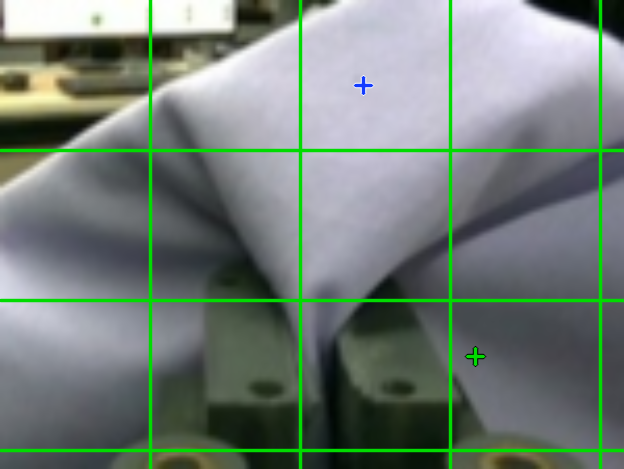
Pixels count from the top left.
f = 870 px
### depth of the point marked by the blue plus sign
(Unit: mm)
About 123 mm.

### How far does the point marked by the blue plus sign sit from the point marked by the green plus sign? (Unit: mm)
Around 41 mm, point to point.

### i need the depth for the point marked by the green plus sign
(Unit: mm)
Roughly 122 mm.

